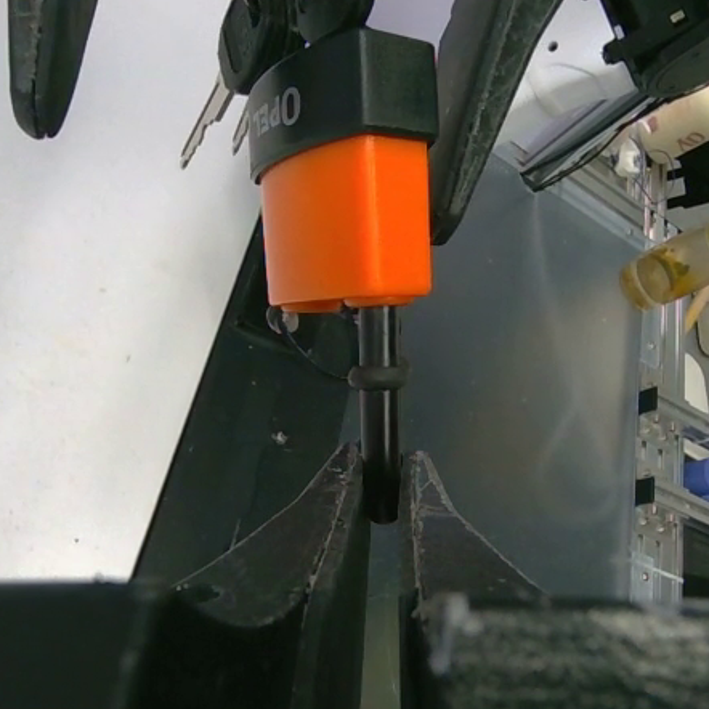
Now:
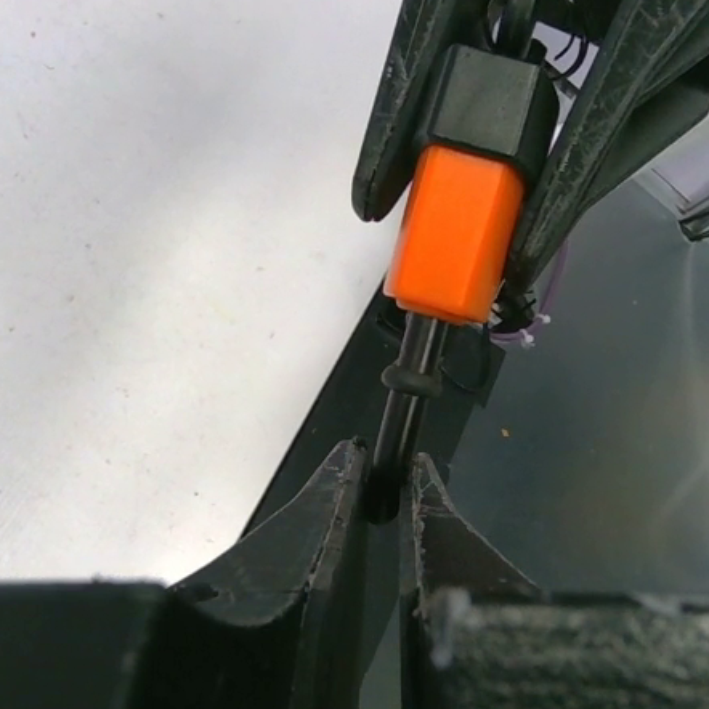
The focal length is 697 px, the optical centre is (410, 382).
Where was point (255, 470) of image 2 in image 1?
[136, 502]
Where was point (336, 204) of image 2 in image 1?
[172, 207]
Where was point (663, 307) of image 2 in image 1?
[517, 260]
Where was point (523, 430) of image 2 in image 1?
[402, 406]
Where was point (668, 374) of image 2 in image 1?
[530, 325]
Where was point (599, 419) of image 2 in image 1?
[473, 381]
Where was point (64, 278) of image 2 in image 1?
out of view
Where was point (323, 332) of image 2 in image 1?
[182, 346]
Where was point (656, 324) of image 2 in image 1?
[513, 278]
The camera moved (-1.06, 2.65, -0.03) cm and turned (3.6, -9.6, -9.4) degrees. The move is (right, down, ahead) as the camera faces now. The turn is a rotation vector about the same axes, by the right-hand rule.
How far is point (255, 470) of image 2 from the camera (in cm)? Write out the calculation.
In image 1: (136, 502)
Lens distortion: small
Without the rotation = (136, 502) rotated by (-3.6, 9.6, 9.4) degrees = (243, 505)
Parallax in y = 505 - 470 = 35 px
Pixels from centre = 505 - 382 = 123 px
Depth = (focal length * move down - pixels from centre * move ahead) / parallax = (697 * 2.65 - 123 * (-0.03)) / 35 = (1847.05 - (-3.69)) / 35 = 1850.74 / 35 = 52.9 cm
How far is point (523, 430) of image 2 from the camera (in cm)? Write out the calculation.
In image 1: (402, 406)
Lens distortion: small
Without the rotation = (402, 406) rotated by (-3.6, 9.6, 9.4) degrees = (512, 458)
Parallax in y = 458 - 430 = 28 px
Pixels from centre = 458 - 382 = 76 px
Depth = (focal length * move down - pixels from centre * move ahead) / parallax = (697 * 2.65 - 76 * (-0.03)) / 28 = (1847.05 - (-2.28)) / 28 = 1849.33 / 28 = 66.0 cm
